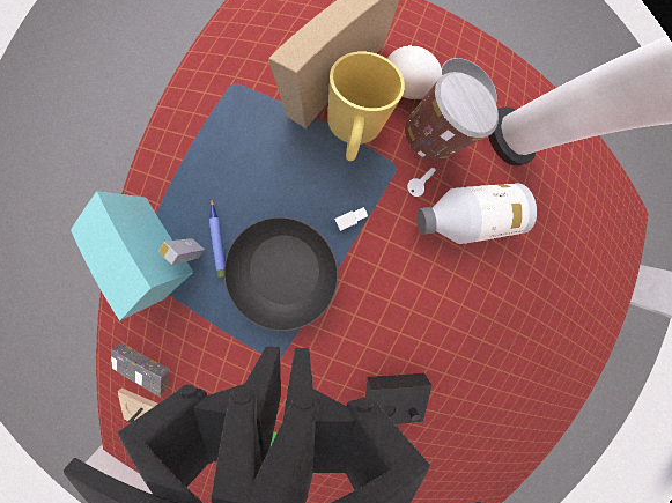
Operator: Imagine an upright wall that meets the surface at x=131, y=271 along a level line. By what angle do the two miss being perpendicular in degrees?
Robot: 1°
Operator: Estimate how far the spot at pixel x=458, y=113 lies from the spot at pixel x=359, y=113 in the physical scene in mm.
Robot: 94 mm
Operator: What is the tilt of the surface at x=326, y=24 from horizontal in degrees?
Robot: 0°
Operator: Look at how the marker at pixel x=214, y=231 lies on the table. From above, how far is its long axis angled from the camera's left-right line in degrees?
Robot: 83°
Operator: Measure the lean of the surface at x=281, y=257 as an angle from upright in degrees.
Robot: 90°
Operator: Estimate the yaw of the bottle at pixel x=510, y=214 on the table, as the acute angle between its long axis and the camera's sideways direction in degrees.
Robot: 10°
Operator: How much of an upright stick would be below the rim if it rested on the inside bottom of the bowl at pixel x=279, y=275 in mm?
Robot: 37 mm
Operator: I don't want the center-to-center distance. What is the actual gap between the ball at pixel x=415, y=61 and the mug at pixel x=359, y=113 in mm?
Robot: 22 mm
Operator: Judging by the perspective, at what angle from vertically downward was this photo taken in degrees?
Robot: 6°
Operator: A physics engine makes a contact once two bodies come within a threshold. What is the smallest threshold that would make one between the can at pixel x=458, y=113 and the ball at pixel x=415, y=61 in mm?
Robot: 5 mm
